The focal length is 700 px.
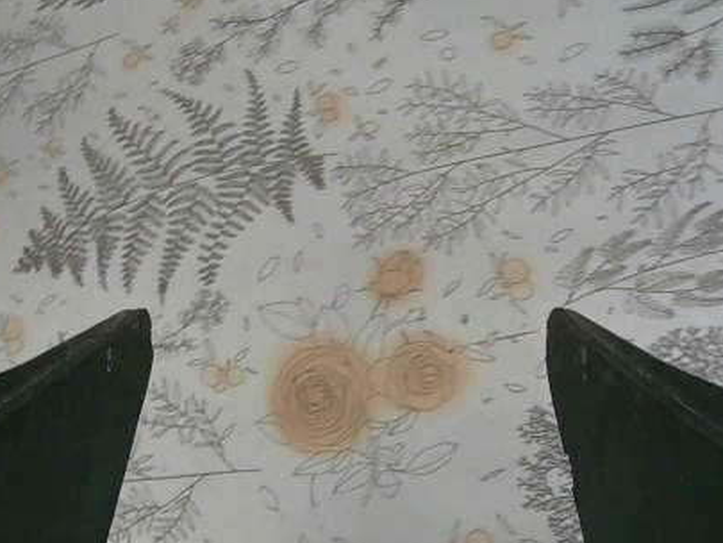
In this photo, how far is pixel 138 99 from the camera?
1.078 ft

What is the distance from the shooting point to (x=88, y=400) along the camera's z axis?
115 millimetres

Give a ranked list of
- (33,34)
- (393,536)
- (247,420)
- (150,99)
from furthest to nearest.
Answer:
(33,34), (150,99), (247,420), (393,536)

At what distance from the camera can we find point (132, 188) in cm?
31.9

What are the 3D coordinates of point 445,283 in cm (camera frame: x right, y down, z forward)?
(3.2, 0.4, 27.2)

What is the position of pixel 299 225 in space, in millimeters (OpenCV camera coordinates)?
(-26, -19, 293)

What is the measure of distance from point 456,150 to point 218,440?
5.91 inches

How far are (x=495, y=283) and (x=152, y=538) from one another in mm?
169

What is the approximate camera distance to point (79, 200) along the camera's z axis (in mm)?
326

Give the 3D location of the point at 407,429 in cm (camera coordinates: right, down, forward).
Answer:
(1.7, 5.9, 26.5)

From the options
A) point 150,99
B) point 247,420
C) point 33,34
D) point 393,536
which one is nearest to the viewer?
point 393,536

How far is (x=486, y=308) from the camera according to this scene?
0.266 meters

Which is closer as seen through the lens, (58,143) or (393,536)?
(393,536)

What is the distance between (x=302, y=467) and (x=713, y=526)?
0.677 ft

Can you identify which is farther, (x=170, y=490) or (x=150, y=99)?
(x=150, y=99)

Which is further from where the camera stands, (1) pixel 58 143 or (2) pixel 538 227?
(1) pixel 58 143

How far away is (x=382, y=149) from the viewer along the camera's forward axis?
29.0 cm

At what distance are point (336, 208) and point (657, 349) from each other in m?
0.133

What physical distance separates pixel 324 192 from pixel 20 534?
0.214m

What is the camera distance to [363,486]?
265 millimetres

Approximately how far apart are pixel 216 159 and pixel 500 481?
17.8 cm

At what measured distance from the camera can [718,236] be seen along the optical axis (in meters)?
0.249

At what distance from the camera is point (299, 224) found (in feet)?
0.961
